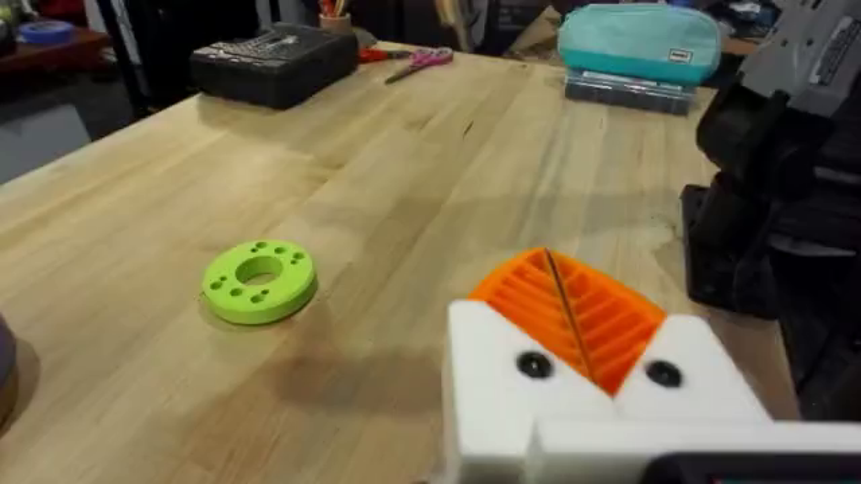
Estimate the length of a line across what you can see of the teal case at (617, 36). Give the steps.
Actual size ≈ 23.1 cm
Endpoints: (561, 28), (719, 51)
Apparent size = √((719 − 561)² + (51 − 28)²) = 160 px
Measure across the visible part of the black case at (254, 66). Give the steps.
Actual size ≈ 25.8 cm
Endpoints: (191, 66), (355, 66)
Apparent size = 355 − 191 = 164 px
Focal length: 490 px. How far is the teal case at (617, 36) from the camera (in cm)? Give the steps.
Depth = focal length × actual size ÷ apparent size = 490 × 23.1 ÷ 160 = 70.7 cm
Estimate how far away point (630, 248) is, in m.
0.471
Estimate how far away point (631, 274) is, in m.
0.438
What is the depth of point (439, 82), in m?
0.829
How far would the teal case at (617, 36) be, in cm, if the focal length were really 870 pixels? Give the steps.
Depth = focal length × actual size ÷ apparent size = 870 × 23.1 ÷ 160 = 125.6 cm
